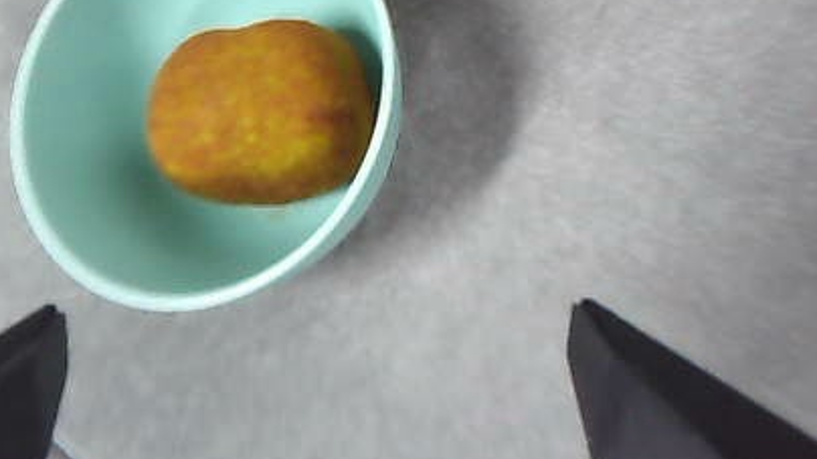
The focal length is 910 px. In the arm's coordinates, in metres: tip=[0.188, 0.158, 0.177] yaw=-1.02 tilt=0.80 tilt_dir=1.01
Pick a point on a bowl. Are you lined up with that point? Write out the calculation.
Bowl: pixel (89, 219)
Where the gripper would land if it went straight down: (540, 385)
Gap right in the image ≈ -0.126 m
Gap up in the image ≈ 0.048 m
Image right, in the arm's axes = (cos(yaw), sin(yaw)) = (cos(-1.02), sin(-1.02)) = (0.523, -0.852)
Image up, in the arm's axes = (-sin(yaw), cos(yaw)) = (0.852, 0.523)
Move = gap right × image right + gap up × image up = -0.126 × (0.523, -0.852) + 0.048 × (0.852, 0.523) = (-0.025, 0.132) m
Goal = tip + move = (0.188, 0.158) + (-0.025, 0.132) = (0.163, 0.290) m
Distance to move = √((-0.025)² + 0.132²) = 0.134 m
Lined up (within 0.02 m)? 0.134 ≥ 0.02, so no
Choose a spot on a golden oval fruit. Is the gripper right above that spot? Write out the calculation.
Golden oval fruit: pixel (257, 116)
Where the gripper would land if it went straight down: (540, 385)
Gap right in the image ≈ -0.063 m
Gap up in the image ≈ 0.071 m
Image right, in the arm's axes = (cos(yaw), sin(yaw)) = (cos(-1.02), sin(-1.02)) = (0.523, -0.852)
Image up, in the arm's axes = (-sin(yaw), cos(yaw)) = (0.852, 0.523)
Move = gap right × image right + gap up × image up = -0.063 × (0.523, -0.852) + 0.071 × (0.852, 0.523) = (0.028, 0.091) m
Goal = tip + move = (0.188, 0.158) + (0.028, 0.091) = (0.216, 0.249) m
Distance to move = √(0.028² + 0.091²) = 0.095 m
Lined up (within 0.02 m)? 0.095 ≥ 0.02, so no
